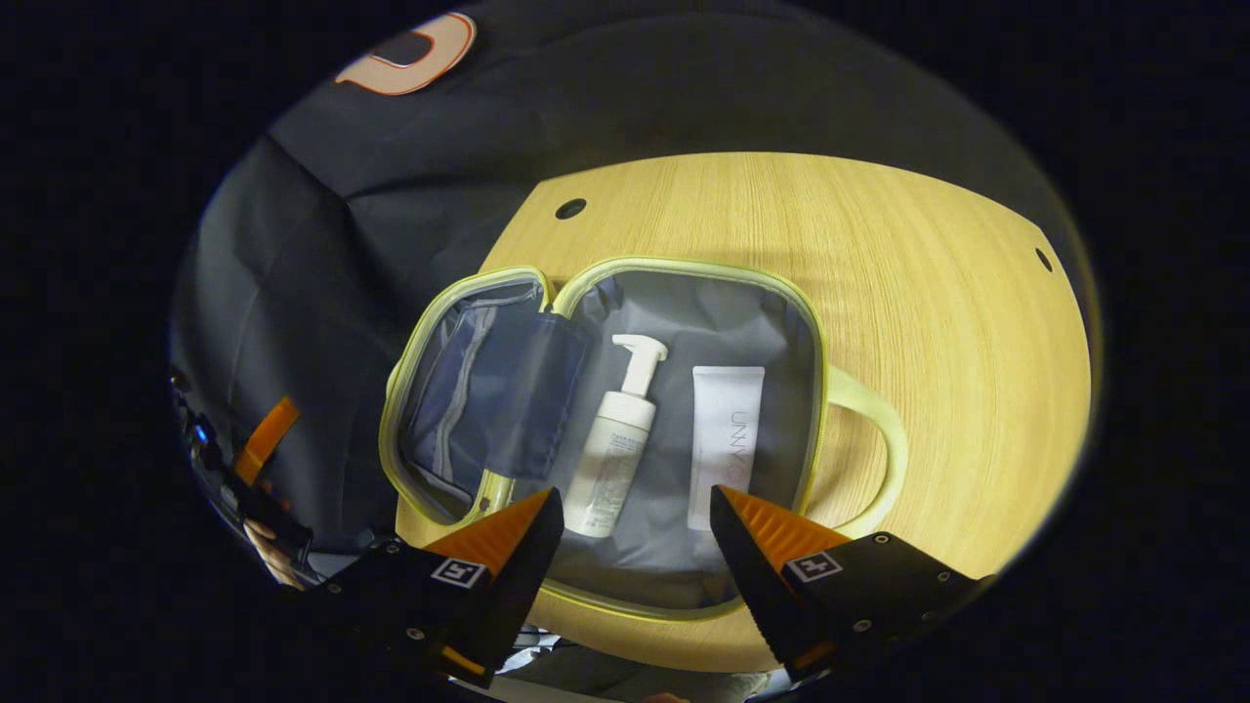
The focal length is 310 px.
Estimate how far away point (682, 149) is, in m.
0.380
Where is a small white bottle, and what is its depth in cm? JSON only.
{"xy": [627, 413], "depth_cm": 26.3}
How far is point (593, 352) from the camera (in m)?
0.314
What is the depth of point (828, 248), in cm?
27.8
